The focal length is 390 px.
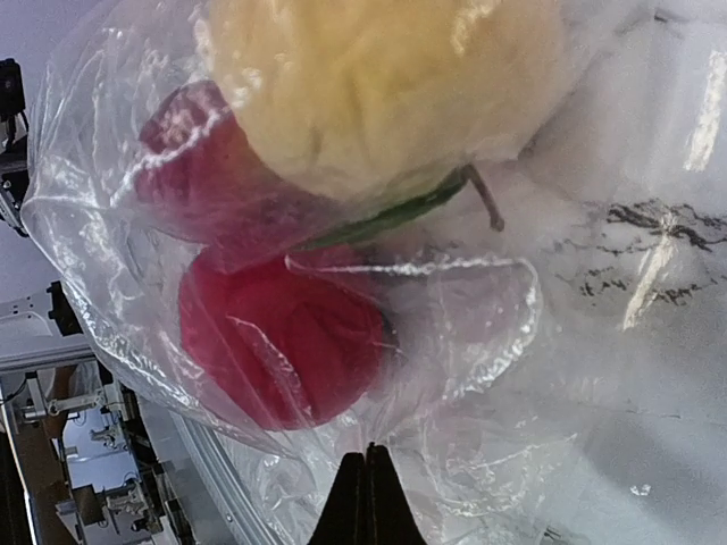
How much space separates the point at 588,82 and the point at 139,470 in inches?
155.12

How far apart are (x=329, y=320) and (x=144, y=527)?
3.90 meters

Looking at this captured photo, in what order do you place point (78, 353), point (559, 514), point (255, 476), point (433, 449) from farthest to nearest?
point (78, 353), point (255, 476), point (433, 449), point (559, 514)

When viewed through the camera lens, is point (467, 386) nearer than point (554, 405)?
No

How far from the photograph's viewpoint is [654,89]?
0.209 ft

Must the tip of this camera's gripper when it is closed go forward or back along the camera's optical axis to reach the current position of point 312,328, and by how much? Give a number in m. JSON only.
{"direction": "forward", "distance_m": 0.020}

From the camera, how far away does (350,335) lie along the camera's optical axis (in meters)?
0.12

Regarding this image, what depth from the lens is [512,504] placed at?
0.340 ft

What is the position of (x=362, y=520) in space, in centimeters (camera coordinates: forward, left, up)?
(6.8, -0.2, -5.1)

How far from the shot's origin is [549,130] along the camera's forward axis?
3.42 inches

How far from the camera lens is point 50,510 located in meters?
2.33

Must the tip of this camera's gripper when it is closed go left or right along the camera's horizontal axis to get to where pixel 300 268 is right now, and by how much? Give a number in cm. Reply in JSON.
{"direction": "left", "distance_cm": 1.8}

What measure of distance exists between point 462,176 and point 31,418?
1.19 meters

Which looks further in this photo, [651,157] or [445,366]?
[445,366]

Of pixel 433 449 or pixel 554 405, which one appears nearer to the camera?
pixel 554 405

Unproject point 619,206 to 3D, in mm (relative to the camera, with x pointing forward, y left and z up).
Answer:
(76, -62, 15)

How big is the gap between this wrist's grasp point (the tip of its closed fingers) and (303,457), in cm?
12.0

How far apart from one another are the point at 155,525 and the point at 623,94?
3.94 m

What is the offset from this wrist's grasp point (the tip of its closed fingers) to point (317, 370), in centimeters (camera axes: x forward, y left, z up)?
(1.9, 1.2, 2.2)

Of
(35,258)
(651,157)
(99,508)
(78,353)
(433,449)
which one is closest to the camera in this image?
(651,157)

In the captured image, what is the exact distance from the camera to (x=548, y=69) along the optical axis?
81mm

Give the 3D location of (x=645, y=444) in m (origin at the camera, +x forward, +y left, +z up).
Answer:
(0.073, -0.073, -0.044)

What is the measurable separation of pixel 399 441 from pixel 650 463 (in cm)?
8.8

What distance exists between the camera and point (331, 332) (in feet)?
0.38

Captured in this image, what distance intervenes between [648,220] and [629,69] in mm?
36

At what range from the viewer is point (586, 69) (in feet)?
0.25

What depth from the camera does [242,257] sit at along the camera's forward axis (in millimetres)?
114
